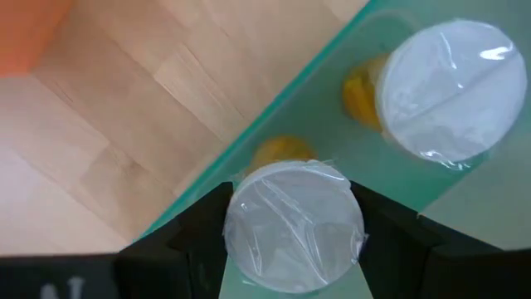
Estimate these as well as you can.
I'm curious how wide the white cap is. Measure in cm. 4.4 cm
Distance of the white cap from the lens? Measure in cm. 8.4 cm
